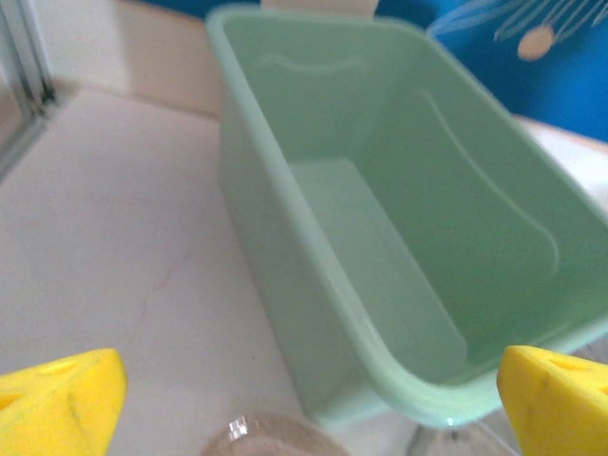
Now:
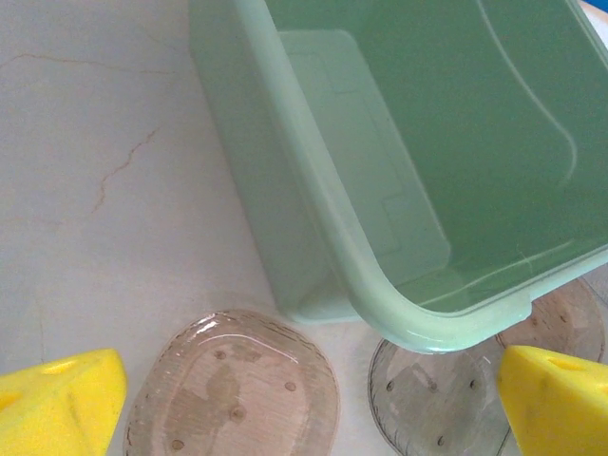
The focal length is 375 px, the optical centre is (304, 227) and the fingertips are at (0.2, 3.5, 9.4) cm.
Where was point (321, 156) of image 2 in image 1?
[334, 265]
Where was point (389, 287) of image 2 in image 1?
[400, 367]
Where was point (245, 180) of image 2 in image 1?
[269, 291]
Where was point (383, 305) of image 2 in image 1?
[396, 383]
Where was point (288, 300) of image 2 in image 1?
[313, 401]
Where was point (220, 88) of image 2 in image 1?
[246, 215]
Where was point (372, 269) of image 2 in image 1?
[382, 351]
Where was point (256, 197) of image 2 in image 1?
[280, 304]
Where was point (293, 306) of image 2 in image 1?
[318, 407]
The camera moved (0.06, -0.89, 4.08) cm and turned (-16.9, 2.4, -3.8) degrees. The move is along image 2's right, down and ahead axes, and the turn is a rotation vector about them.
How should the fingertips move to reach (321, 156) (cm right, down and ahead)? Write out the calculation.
Match in image 1: (334, 265)
Lens distortion: small
Without the rotation = (334, 265) rotated by (16.9, -2.4, 3.8) degrees = (320, 155)
Parallax in x = 320 − 321 = -1 px, too small to triangulate
Depth ≈ 15.2 cm
Right of the camera = (x − centre x) × depth ÷ focal length = (321 − 304) × 15.2 ÷ 375 = 0.7 cm
Down from the camera = (y − centre y) × depth ÷ focal length = (156 − 227) × 15.2 ÷ 375 = -2.9 cm
From the fingertips = (right, down, depth) − fingertips = (0.7, -2.9, 15.2) − (0.2, 3.5, 9.4) = (0.5, -6.4, 5.8) cm
Would closing now pinch that exact spot? no
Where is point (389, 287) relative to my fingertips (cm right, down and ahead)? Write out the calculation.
Match in image 1: (400, 367)
Lens distortion: small
Without the rotation = (400, 367) rotated by (16.9, -2.4, 3.8) degrees = (373, 255)
Parallax in y = 255 − 287 = -32 px
Pixels from centre = 255 − 227 = 28 px
Depth = (focal length × move down − pixels from centre × move ahead) ÷ parallax = (375 × (-0.89) − 28 × 4.08) ÷ (-32) = (-333.75 − 114.24) ÷ (-32) = -447.99 ÷ (-32) = 14.0 cm
Right of the camera = (x − centre x) × depth ÷ focal length = (389 − 304) × 14.0 ÷ 375 = 3.2 cm
Down from the camera = (y − centre y) × depth ÷ focal length = (287 − 227) × 14.0 ÷ 375 = 2.2 cm
From the fingertips = (right, down, depth) − fingertips = (3.2, 2.2, 14.0) − (0.2, 3.5, 9.4) = (3.0, -1.3, 4.6) cm
Would closing now pinch that exact spot? no
